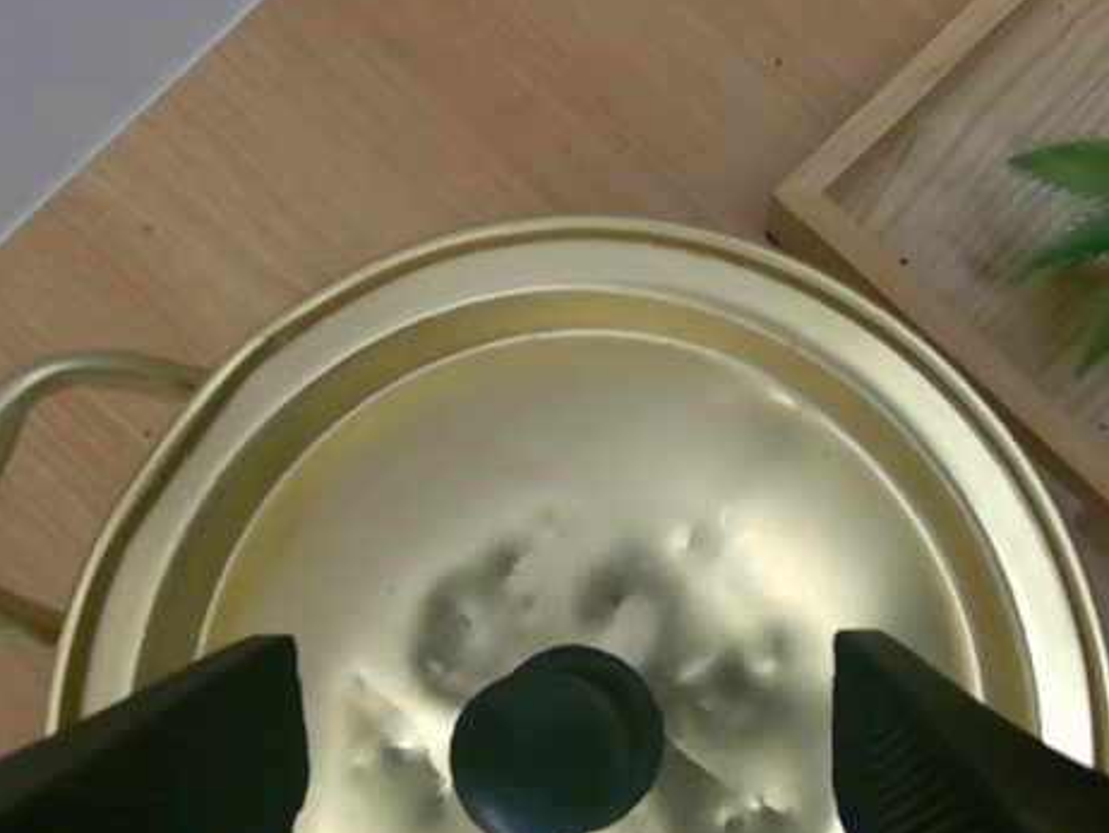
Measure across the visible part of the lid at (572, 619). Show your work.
True size ≈ 16.6 cm
Opposite edges: (68, 619), (1095, 619)
Size in the image = 1095 - 68 = 1027 px
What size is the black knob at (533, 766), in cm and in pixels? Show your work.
True size ≈ 3.2 cm
Opposite edges: (466, 811), (646, 691)
Size in the image = √((646 - 466)² + (811 - 691)²) = 216 px
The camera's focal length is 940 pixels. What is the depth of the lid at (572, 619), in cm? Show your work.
Distance from the camera = focal length · true size / size in the image = 940 · 16.6 / 1027 = 15.2 cm
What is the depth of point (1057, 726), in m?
0.144
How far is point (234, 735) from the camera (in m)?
0.098
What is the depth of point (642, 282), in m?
0.160
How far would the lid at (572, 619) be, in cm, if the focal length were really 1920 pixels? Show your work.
Distance from the camera = focal length · true size / size in the image = 1920 · 16.6 / 1027 = 31.0 cm
